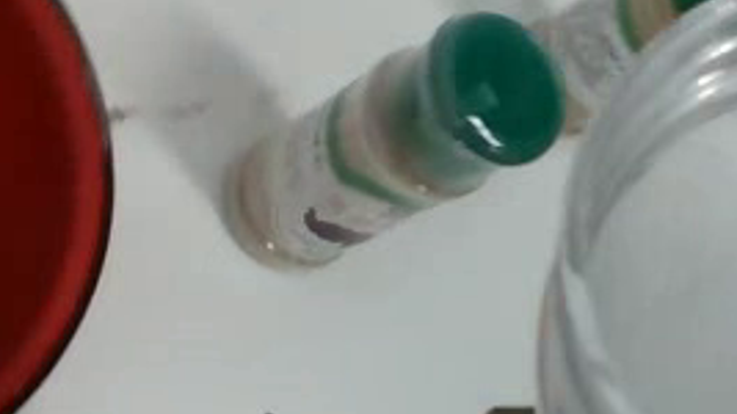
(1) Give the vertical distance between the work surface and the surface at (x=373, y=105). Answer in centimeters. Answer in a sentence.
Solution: Its height is 7.5 centimeters.
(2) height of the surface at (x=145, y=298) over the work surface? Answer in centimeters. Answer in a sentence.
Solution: It's 0.0 centimeters up.
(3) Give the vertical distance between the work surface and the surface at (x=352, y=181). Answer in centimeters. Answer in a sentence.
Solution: It's 5.6 centimeters up.
